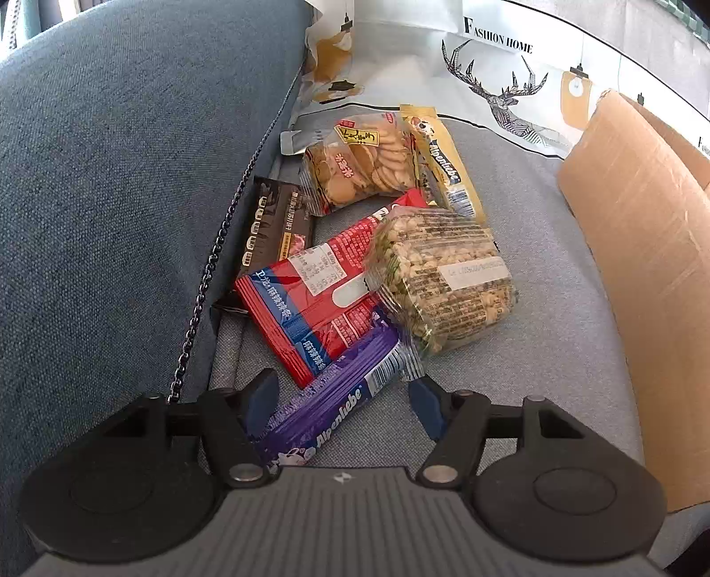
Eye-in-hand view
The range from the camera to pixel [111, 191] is 76 mm.
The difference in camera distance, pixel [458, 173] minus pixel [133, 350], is 127 mm.
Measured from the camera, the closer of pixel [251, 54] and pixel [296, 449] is pixel [296, 449].
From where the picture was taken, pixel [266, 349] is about 175 mm away.
